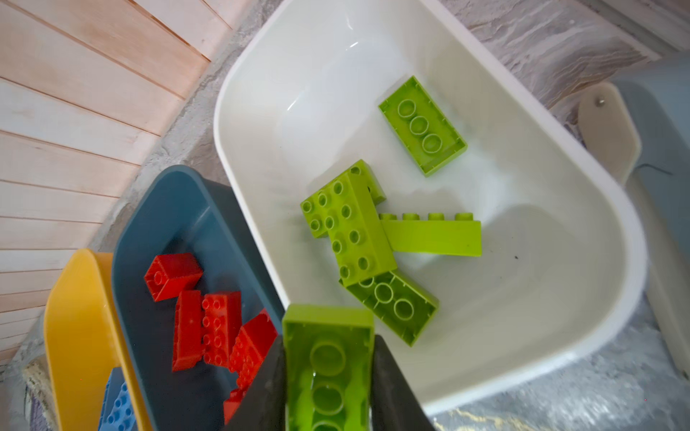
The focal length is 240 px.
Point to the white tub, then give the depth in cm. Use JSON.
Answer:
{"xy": [317, 93], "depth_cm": 22.3}

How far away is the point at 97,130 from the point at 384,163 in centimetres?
38.8

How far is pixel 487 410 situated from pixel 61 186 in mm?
563

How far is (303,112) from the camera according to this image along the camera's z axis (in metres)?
0.229

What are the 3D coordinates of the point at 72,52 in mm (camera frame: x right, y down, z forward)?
(-274, -160, 258)

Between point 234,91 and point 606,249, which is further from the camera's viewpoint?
point 234,91

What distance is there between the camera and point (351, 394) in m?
0.082

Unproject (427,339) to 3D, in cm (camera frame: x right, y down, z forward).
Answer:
(6.8, 8.2, 16.4)

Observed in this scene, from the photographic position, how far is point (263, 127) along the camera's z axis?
0.225m

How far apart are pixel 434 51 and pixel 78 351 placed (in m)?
0.515

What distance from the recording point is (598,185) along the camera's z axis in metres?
0.093

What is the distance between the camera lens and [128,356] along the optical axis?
0.762 ft

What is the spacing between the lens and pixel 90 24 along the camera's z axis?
0.817 feet

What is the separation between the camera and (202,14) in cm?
29.1

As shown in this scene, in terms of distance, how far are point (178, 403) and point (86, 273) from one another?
0.226 metres

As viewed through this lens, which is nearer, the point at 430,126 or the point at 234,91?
the point at 430,126

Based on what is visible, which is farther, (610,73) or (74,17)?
(74,17)

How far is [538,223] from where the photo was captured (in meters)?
0.144
